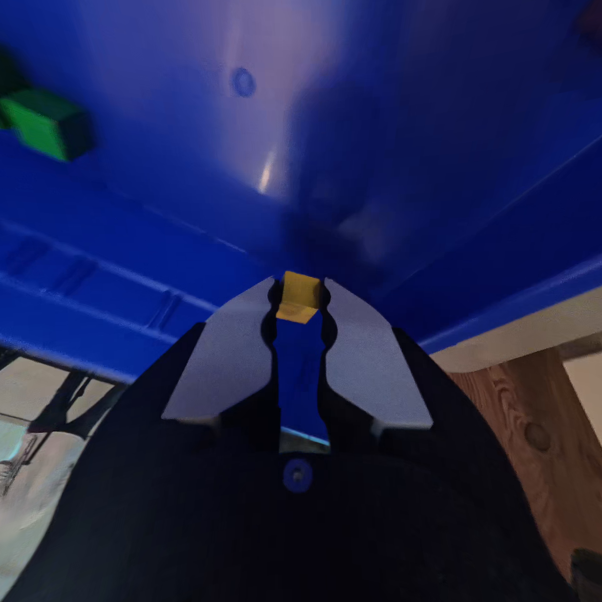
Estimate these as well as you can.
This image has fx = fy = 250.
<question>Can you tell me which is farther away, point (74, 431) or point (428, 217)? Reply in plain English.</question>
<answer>Farther: point (74, 431)</answer>
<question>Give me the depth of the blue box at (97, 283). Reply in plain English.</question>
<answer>That's 133 mm.</answer>
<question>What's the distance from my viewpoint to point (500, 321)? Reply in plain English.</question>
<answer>Somewhere near 117 mm.</answer>
